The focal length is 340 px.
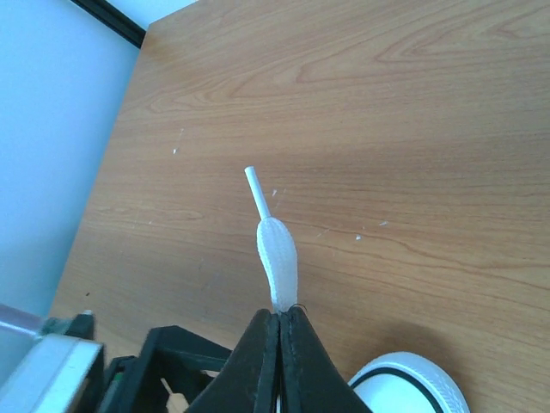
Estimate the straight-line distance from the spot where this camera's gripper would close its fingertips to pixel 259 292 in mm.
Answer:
240

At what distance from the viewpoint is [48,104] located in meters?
0.598

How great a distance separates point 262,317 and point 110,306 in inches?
18.22

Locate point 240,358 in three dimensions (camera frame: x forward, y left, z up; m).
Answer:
(0.063, 0.007, -0.029)

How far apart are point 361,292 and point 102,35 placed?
2.278 feet

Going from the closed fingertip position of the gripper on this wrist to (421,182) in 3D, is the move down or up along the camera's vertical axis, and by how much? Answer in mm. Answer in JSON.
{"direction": "up", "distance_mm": 52}

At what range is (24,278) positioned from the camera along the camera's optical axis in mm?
587

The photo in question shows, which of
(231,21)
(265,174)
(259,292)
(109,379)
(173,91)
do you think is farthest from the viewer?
(173,91)

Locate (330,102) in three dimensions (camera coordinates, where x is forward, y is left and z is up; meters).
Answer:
(0.345, -0.056, 0.106)

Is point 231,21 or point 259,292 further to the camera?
point 231,21

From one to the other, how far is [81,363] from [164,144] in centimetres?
42.0

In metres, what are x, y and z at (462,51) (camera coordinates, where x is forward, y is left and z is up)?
(0.279, -0.157, 0.129)

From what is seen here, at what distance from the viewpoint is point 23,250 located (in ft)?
1.913

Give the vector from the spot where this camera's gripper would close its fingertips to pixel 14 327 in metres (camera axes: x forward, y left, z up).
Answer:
(0.048, 0.114, -0.019)

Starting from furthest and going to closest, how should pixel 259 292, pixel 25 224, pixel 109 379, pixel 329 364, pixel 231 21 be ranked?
pixel 25 224
pixel 231 21
pixel 259 292
pixel 109 379
pixel 329 364

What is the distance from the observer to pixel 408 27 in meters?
0.316

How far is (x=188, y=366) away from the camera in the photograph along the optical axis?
0.200 meters

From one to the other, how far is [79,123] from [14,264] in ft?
0.909

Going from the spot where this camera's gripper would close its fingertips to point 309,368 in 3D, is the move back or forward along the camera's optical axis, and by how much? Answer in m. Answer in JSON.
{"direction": "back", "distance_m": 0.035}

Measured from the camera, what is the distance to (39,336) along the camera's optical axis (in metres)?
0.139

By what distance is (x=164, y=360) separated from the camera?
0.201 metres

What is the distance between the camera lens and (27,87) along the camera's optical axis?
22.48 inches

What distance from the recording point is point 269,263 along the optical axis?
9.8 cm

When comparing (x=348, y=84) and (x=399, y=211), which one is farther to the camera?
(x=348, y=84)

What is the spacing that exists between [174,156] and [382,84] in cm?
30.3

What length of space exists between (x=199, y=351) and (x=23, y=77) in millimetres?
611

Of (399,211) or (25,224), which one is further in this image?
(25,224)
